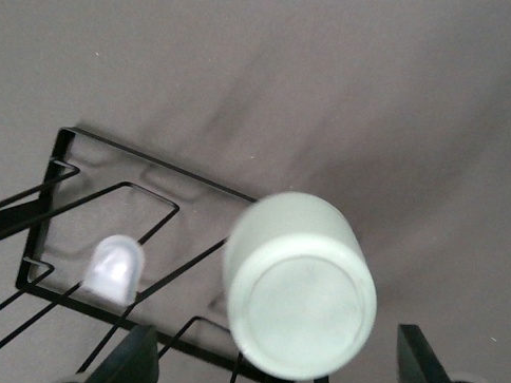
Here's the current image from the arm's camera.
How wide is the cup at (299, 283) from the gripper's point of view? A rough figure will do.
2 inches.
Looking at this photo, what's the depth of the cup at (299, 283)?
A: 6 inches
B: 2 inches
C: 10 inches
D: 4 inches
A
